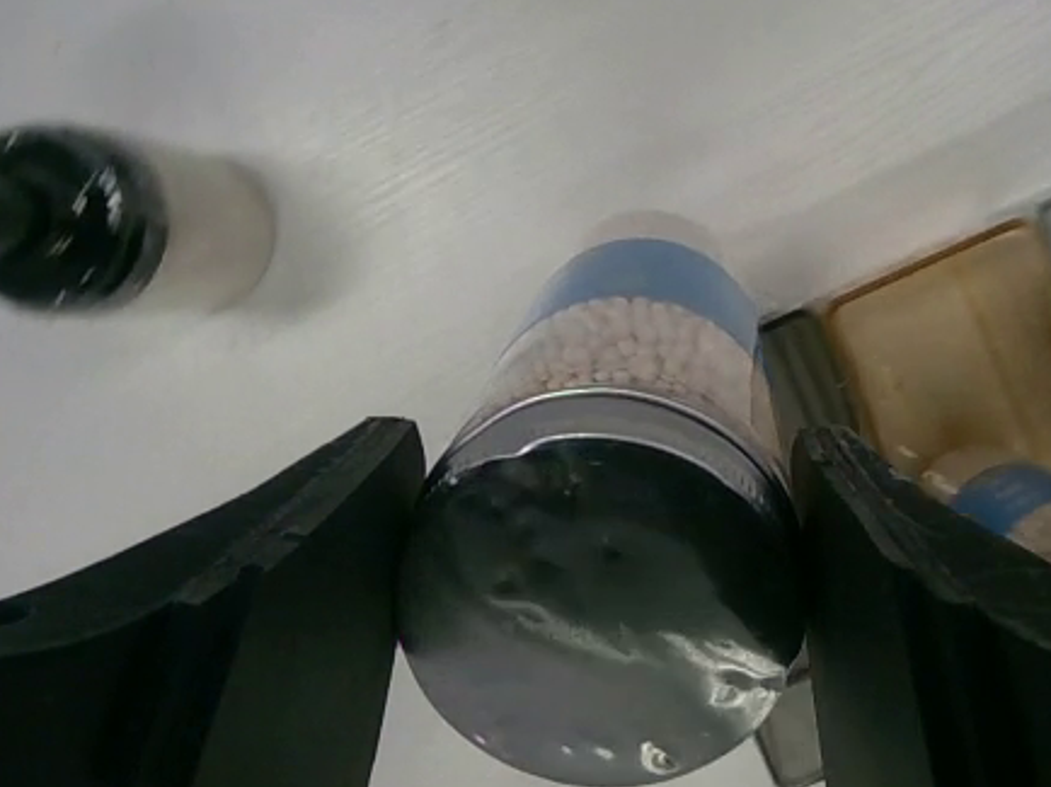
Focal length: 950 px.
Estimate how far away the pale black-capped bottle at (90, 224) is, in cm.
28.4
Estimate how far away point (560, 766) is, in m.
0.134
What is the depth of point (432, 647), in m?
0.130
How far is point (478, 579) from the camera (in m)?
0.126
